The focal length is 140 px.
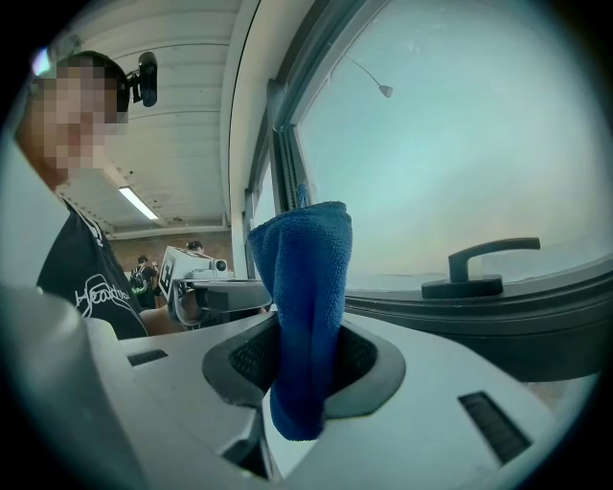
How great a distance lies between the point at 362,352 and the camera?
0.187 ft

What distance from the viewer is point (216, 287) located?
132 mm

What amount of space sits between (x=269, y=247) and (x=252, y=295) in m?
0.087

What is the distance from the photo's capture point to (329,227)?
0.074 metres

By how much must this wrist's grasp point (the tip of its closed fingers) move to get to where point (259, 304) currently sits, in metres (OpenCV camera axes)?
(-0.046, 0.016, 0.040)

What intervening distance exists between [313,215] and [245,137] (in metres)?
1.804

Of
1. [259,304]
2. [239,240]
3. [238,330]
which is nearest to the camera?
[238,330]

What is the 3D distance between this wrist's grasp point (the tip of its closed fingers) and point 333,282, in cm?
5.3

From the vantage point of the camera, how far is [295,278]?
0.247ft

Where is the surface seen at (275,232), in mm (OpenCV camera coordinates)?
(-19, -6, 84)

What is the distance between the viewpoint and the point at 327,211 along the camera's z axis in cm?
7.9

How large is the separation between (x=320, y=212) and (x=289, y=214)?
0.018 metres

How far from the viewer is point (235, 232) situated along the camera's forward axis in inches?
107.87

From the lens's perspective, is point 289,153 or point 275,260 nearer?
point 275,260

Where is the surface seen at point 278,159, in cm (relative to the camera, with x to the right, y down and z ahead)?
(-13.0, -36.9, 58.7)

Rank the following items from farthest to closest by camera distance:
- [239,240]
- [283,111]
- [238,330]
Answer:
[239,240] > [283,111] > [238,330]

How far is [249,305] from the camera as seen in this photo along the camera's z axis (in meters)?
0.141

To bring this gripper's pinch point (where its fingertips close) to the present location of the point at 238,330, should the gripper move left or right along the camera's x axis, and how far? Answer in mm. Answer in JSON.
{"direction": "left", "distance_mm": 30}

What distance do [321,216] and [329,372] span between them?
93 millimetres

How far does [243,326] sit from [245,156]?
200.4 centimetres

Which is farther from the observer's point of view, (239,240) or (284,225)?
(239,240)

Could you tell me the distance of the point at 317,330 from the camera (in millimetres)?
70

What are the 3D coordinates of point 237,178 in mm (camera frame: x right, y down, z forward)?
(-1029, -929, 1893)

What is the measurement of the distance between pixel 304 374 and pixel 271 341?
0.098 feet

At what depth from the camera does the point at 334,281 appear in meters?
0.070

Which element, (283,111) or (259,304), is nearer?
(259,304)

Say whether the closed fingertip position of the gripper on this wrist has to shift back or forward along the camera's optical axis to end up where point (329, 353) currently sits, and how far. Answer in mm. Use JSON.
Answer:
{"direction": "back", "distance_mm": 37}
